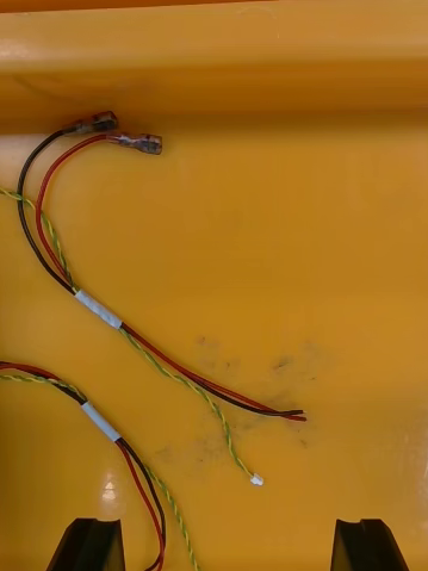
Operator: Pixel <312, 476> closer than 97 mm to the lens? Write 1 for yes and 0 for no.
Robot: 0
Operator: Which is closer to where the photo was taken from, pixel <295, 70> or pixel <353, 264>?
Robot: Pixel <295, 70> is the nearer one.
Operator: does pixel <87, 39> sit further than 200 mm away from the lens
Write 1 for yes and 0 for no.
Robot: 0
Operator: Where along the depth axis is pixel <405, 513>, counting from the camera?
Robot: Roughly 227 mm from the viewpoint.
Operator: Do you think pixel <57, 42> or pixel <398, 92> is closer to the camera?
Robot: Pixel <57, 42> is closer.
